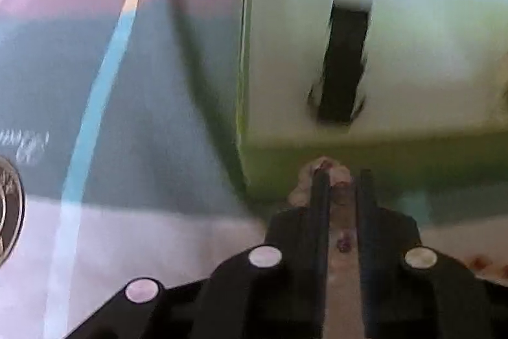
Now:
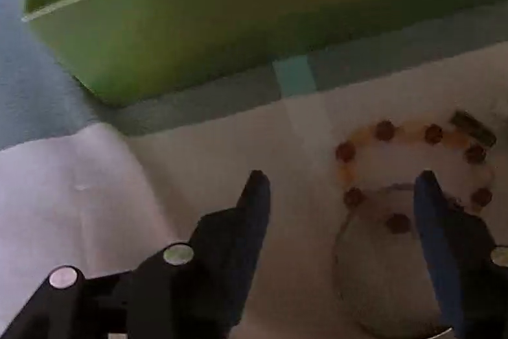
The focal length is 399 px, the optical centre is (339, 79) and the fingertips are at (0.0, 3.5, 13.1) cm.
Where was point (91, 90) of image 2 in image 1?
[248, 187]
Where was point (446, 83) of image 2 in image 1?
out of view
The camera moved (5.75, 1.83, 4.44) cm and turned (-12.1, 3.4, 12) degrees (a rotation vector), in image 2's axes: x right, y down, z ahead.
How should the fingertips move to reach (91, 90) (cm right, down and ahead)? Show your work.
In image 1: (248, 187)
Lens distortion: too large to triangulate
Estimated depth ≈ 14.1 cm
Right of the camera ≈ -10.2 cm
Down from the camera ≈ 0.4 cm
Offset = (right, down, depth) - fingertips = (-10.2, 0.4, 14.1) - (0.0, 3.5, 13.1) = (-10.2, -3.1, 1.0) cm
Would closing now pinch that exact spot? no
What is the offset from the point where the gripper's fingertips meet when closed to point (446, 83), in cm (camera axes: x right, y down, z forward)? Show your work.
In image 1: out of view, so can't triangulate
Estimated depth ≈ 17.1 cm
Right of the camera = (x - centre x) × depth / focal length = (446 - 339) × 17.1 / 399 = 4.6 cm
Down from the camera = (y - centre y) × depth / focal length = (83 - 79) × 17.1 / 399 = 0.2 cm
Offset = (right, down, depth) - fingertips = (4.6, 0.2, 17.1) - (0.0, 3.5, 13.1) = (4.6, -3.3, 4.0) cm
Would closing now pinch that exact spot? no
